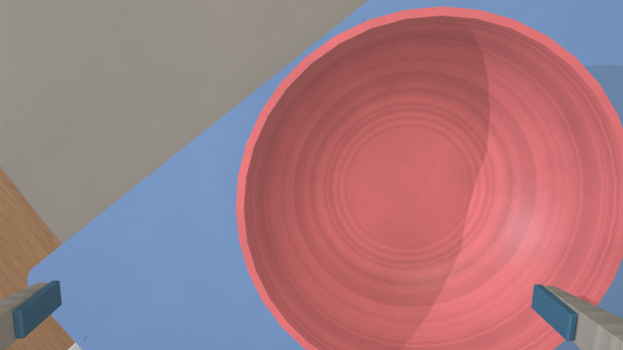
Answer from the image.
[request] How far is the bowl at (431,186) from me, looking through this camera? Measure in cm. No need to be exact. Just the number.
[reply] 21
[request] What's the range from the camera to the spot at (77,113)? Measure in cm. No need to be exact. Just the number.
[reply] 22
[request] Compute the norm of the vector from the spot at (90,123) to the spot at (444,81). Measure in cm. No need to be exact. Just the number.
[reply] 17
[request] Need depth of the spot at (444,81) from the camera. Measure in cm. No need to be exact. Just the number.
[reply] 19
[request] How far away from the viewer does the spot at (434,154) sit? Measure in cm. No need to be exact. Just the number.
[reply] 21
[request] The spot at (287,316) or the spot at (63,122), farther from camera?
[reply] spot at (63,122)
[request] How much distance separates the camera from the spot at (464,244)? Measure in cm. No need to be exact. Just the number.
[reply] 21
